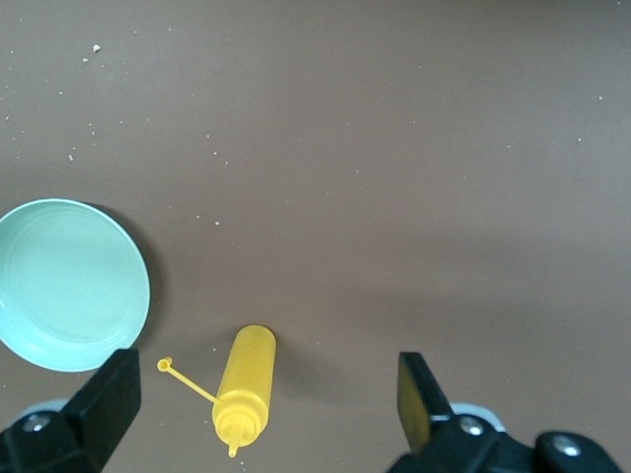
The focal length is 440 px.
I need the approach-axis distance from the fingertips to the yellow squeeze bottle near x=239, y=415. 18.0 centimetres.
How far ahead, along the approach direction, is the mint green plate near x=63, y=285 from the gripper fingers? 33.9 centimetres.
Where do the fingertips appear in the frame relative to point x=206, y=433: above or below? Above.
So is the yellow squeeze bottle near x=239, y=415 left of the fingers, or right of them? Left.
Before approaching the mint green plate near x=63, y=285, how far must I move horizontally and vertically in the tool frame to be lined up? Left: 26.3 centimetres / down: 7.7 centimetres.
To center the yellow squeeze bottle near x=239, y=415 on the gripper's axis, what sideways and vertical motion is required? Left: 3.9 centimetres / down: 13.6 centimetres.
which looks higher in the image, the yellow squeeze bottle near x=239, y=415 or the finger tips The finger tips.
